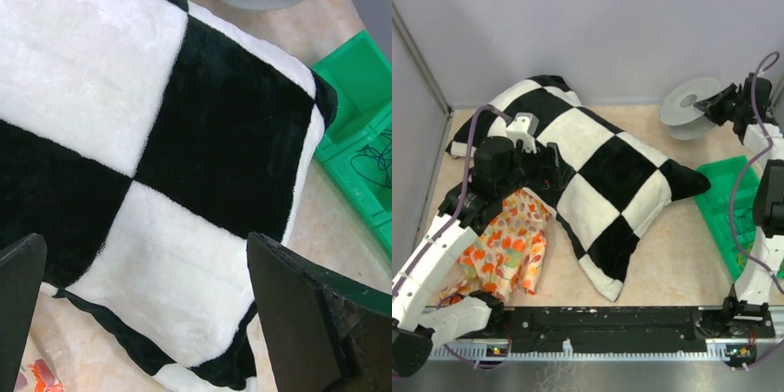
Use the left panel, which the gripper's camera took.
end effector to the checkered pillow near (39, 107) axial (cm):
11
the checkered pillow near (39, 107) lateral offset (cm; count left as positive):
7
